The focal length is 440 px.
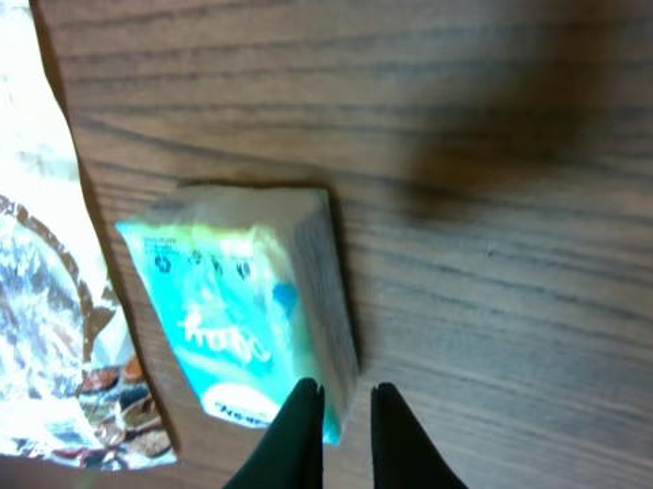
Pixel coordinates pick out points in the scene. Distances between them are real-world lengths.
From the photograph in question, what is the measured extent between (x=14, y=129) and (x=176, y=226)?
0.224ft

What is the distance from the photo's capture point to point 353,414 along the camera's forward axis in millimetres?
163

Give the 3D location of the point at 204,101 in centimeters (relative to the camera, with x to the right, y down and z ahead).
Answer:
(-3.2, -3.7, 11.7)

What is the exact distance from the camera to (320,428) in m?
0.09

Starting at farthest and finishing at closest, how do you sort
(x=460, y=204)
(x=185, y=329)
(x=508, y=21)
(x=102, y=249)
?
(x=102, y=249) → (x=185, y=329) → (x=460, y=204) → (x=508, y=21)

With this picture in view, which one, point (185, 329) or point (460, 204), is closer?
point (460, 204)

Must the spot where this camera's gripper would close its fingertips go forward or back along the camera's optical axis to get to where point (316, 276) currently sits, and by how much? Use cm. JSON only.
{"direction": "forward", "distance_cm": 2.1}

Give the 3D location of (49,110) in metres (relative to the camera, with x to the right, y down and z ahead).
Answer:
(-0.082, -0.040, 0.136)

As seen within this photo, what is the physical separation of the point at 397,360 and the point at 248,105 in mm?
88

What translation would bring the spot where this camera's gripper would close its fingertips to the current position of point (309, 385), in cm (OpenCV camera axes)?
(-1.0, -0.6, -0.5)

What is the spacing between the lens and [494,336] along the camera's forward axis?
0.12m

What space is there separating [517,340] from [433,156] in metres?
0.06

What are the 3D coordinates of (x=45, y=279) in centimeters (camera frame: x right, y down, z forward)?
(-9.9, 1.2, 16.2)

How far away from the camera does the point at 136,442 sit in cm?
20.8

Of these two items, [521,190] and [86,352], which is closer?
[521,190]

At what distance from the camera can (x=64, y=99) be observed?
136 millimetres

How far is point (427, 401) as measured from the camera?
0.14m

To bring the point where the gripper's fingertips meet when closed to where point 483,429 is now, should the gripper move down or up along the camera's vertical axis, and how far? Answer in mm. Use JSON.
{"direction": "down", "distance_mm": 27}

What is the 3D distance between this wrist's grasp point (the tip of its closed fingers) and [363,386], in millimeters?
60

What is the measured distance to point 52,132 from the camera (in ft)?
0.46

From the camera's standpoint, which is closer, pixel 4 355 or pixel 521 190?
pixel 521 190

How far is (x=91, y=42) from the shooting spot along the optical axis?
0.398 feet

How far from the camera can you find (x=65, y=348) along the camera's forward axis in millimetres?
175

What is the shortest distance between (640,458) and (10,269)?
0.21 metres

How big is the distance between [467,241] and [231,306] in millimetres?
61

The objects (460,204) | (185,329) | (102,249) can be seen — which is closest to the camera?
(460,204)

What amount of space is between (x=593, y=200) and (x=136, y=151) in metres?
0.12
